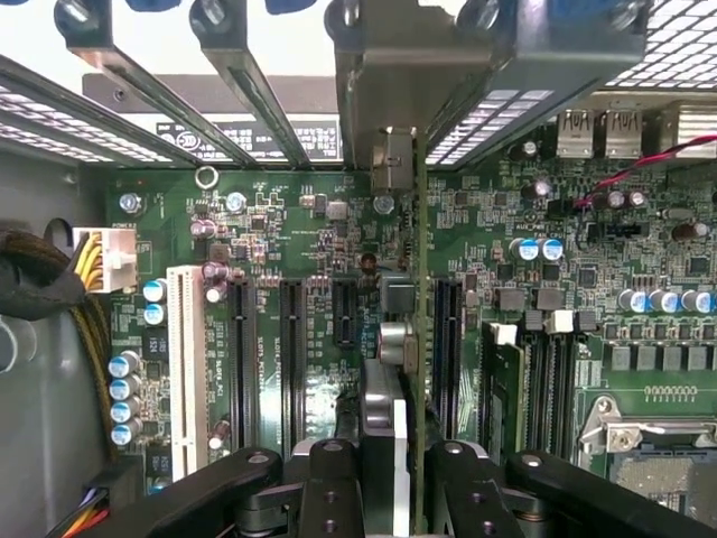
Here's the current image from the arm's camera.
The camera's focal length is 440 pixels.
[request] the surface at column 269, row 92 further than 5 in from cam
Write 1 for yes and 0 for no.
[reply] 0
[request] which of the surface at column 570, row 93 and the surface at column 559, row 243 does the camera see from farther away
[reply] the surface at column 559, row 243
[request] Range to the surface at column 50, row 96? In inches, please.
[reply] roughly 3.5 in
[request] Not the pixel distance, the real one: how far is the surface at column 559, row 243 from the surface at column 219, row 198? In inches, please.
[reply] roughly 5.2 in
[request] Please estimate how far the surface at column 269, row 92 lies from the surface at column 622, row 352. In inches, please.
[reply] roughly 6.5 in
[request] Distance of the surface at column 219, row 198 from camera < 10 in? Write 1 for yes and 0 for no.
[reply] 1
